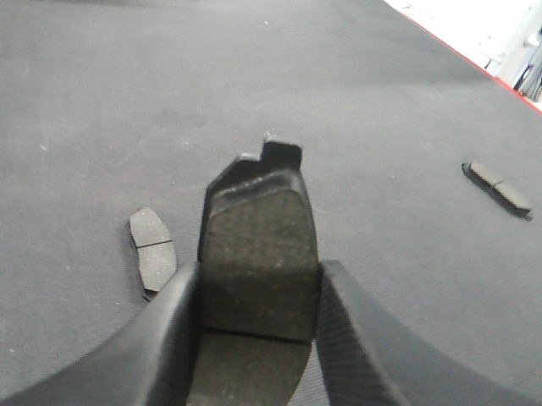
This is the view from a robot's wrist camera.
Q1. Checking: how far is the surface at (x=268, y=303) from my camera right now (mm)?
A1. About 116 millimeters

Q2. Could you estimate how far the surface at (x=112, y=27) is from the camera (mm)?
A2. About 730 millimeters

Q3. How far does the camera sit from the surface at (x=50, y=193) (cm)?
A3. About 42.3 centimeters

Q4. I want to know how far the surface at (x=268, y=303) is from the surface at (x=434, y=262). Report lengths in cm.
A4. About 40.2 centimeters

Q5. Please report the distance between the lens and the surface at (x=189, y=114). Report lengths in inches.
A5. About 22.8 inches

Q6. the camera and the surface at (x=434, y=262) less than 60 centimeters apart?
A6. Yes

